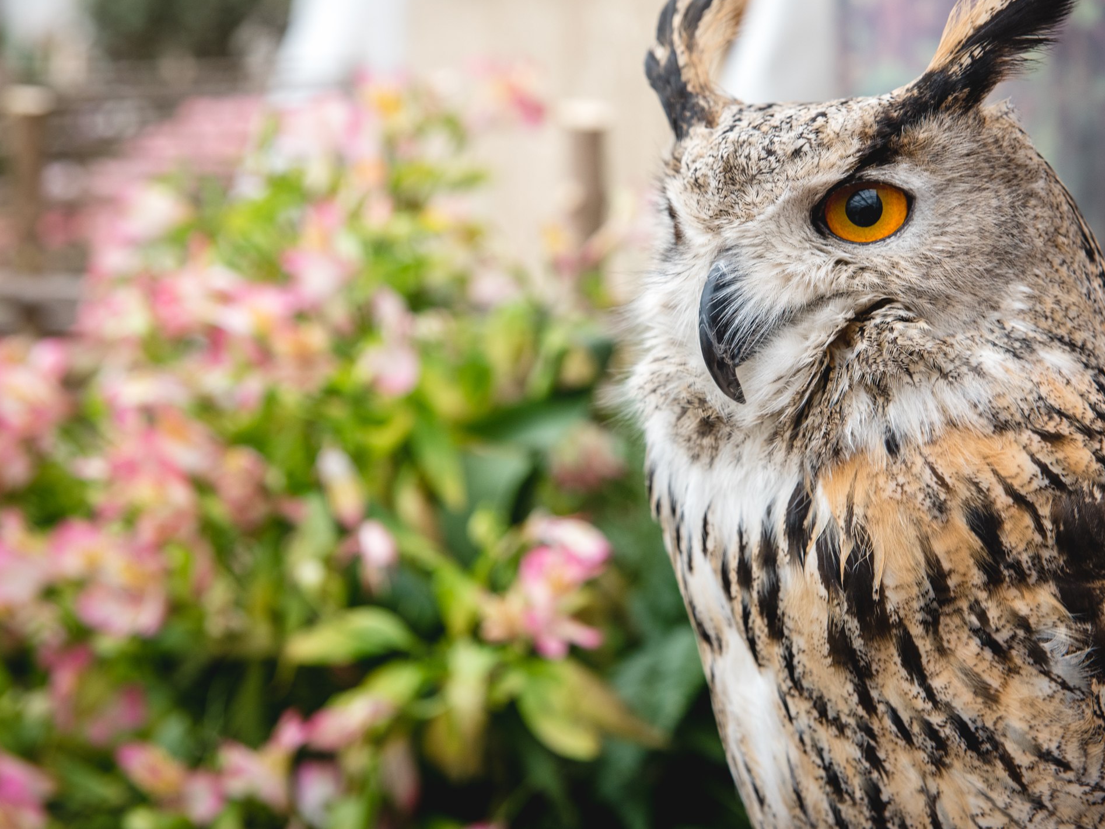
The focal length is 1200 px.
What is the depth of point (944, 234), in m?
0.76
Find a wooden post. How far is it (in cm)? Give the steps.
Position in the image: (27, 164)
Edges: (27, 272), (28, 86)
Span in pixels = √((28 - 27)² + (272 - 86)²) = 186 px
Real span ≈ 49.2 cm
Distance = focal length × real span / span in pixels = 1200 × 49.2 / 186 = 317.4 cm
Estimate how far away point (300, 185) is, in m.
1.67
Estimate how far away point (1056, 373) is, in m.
0.77
